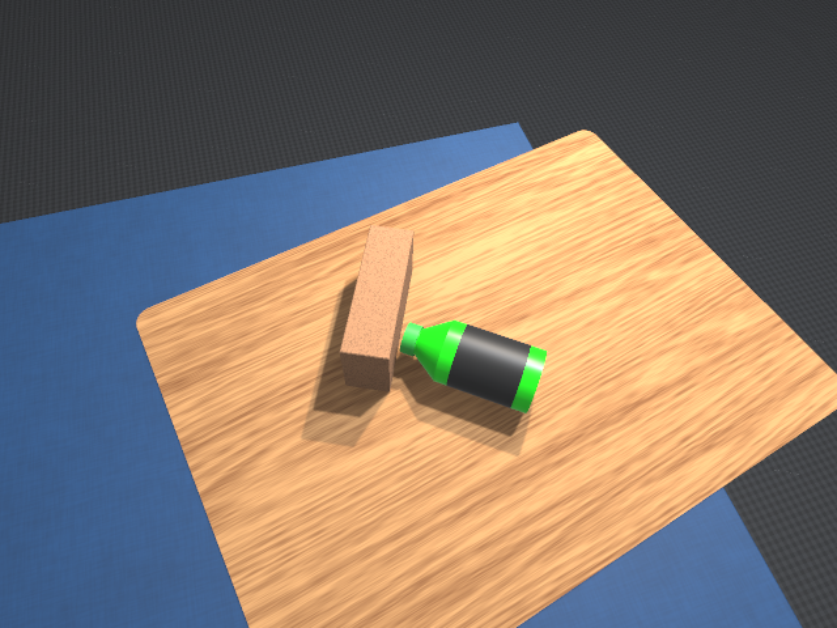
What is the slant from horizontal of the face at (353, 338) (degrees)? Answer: 0 deg
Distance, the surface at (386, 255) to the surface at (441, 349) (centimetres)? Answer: 10.6 cm
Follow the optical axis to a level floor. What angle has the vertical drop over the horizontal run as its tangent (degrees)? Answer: 59 deg
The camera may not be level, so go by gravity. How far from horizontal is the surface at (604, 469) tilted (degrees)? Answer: 0 deg
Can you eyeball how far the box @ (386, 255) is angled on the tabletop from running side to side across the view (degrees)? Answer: 82 deg
